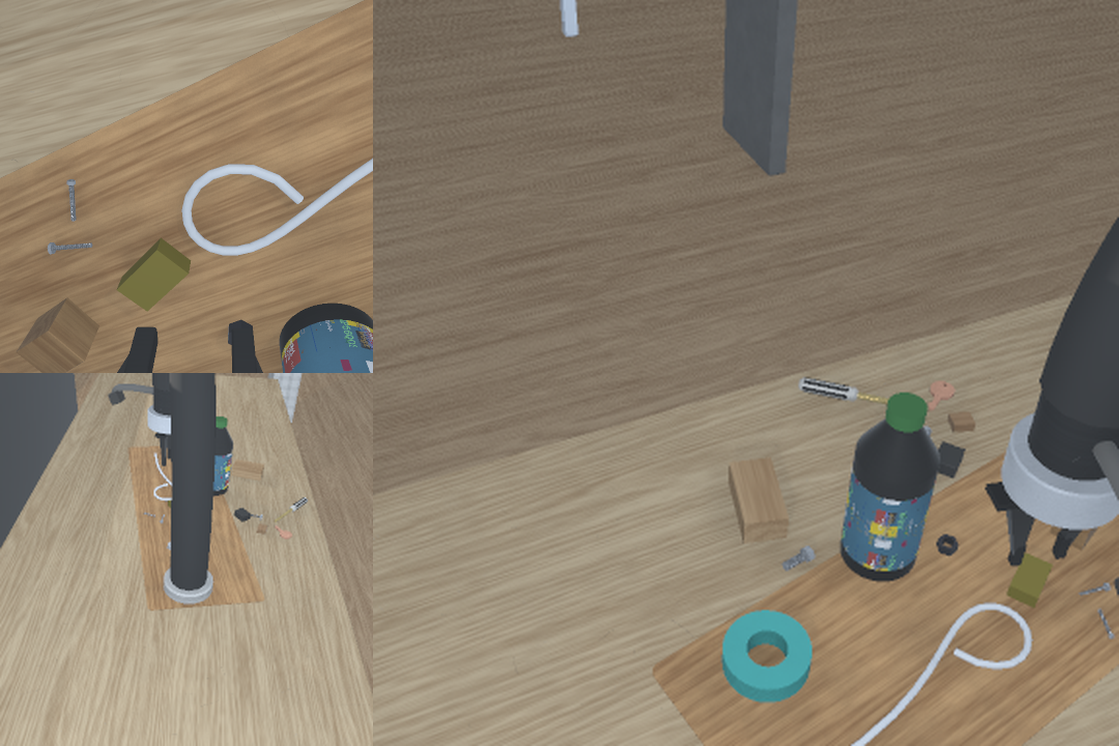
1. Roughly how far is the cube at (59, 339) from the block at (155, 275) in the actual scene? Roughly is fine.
7 centimeters
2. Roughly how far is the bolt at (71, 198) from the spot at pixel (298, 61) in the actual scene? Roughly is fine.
15 centimeters
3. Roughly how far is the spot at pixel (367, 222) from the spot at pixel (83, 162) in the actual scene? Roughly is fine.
17 centimeters
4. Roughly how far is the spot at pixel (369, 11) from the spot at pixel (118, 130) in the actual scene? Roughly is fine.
14 centimeters
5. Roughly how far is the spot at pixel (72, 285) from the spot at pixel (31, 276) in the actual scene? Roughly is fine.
3 centimeters
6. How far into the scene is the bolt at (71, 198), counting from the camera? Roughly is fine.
23 centimeters
